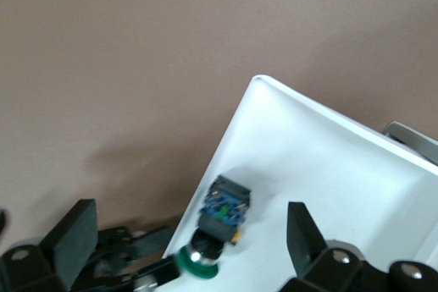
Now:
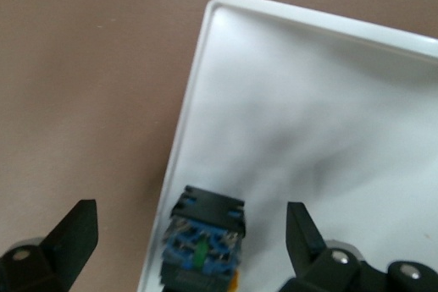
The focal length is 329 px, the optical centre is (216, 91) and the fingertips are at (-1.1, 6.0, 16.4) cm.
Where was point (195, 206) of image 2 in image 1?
[224, 185]
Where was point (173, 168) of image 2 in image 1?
[213, 163]
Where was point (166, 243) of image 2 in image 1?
[205, 202]
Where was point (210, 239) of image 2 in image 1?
[230, 205]
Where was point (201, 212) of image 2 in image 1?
[228, 189]
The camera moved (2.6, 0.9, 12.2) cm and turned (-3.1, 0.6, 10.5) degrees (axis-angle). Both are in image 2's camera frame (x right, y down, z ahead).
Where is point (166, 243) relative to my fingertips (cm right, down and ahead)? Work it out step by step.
In image 1: (205, 202)
Lens distortion: small
Corrected for the turn = (205, 202) rotated by (3.1, -0.6, -10.5) degrees = (220, 183)
Disparity in y = 183 - 243 = -60 px
Pixels from centre = 183 - 91 = 92 px
Depth = (focal length × move down - pixels from centre × move ahead) / disparity = (329 × 0.9 - 92 × 12.2) / (-60) = (296.1 - 1122.4) / (-60) = -826.3 / (-60) = 13.8 cm
Right of the camera = (x - centre x) × depth / focal length = (166 - 216) × 13.8 / 329 = -2.1 cm
Down from the camera = (y - centre y) × depth / focal length = (243 - 91) × 13.8 / 329 = 6.4 cm
From the fingertips = (right, down, depth) - fingertips = (-2.1, 6.4, 13.8) - (-1.1, 6.0, 16.4) = (-1.0, 0.4, -2.6) cm
If I closed now, would that point be between the fingertips? maybe
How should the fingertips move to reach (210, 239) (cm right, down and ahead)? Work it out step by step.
In image 1: (230, 205)
Lens distortion: small
Corrected for the turn = (230, 205) rotated by (3.1, -0.6, -10.5) degrees = (245, 181)
Disparity in y = 181 - 239 = -58 px
Pixels from centre = 181 - 91 = 90 px
Depth = (focal length × move down - pixels from centre × move ahead) / disparity = (329 × 0.9 - 90 × 12.2) / (-58) = (296.1 - 1098) / (-58) = -801.9 / (-58) = 13.8 cm
Right of the camera = (x - centre x) × depth / focal length = (210 - 216) × 13.8 / 329 = -0.3 cm
Down from the camera = (y - centre y) × depth / focal length = (239 - 91) × 13.8 / 329 = 6.2 cm
From the fingertips = (right, down, depth) - fingertips = (-0.3, 6.2, 13.8) - (-1.1, 6.0, 16.4) = (0.8, 0.2, -2.6) cm
If I closed now, would that point be between the fingertips? maybe
